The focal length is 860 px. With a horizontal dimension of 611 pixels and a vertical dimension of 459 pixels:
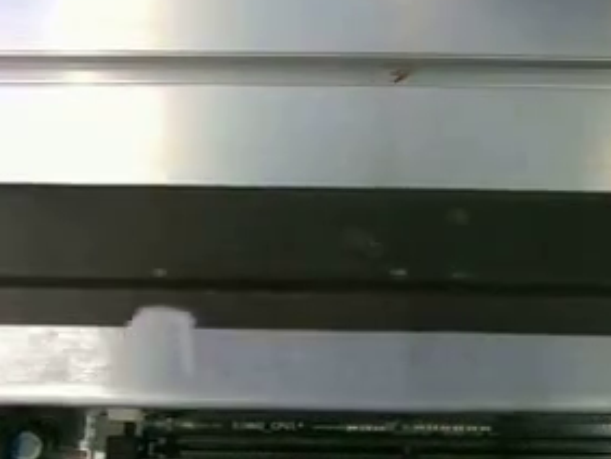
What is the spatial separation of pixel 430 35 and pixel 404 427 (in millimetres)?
117

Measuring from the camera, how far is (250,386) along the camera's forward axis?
71 mm

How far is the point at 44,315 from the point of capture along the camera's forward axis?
0.236ft

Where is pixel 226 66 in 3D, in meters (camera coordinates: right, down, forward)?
(-0.023, -0.047, 0.259)

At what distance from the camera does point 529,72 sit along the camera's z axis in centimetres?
26.1

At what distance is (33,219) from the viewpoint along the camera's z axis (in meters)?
0.072

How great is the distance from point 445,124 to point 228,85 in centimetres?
6.5

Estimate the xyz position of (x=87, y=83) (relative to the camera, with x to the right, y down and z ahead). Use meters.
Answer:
(-0.064, -0.042, 0.257)

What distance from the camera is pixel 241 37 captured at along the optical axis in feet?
0.855

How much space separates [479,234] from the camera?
72 mm

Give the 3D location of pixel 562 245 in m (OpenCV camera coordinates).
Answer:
(0.022, 0.001, 0.073)

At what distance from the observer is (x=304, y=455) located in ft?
0.699

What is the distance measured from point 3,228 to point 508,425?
16.9 cm

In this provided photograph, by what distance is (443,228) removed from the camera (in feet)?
0.237

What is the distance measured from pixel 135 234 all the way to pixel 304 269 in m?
0.014

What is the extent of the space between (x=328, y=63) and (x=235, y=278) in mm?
196

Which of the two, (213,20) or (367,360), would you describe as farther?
(213,20)

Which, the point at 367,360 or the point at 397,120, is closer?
the point at 367,360

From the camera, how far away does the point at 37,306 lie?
7.2 centimetres

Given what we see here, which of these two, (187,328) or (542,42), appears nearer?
(187,328)
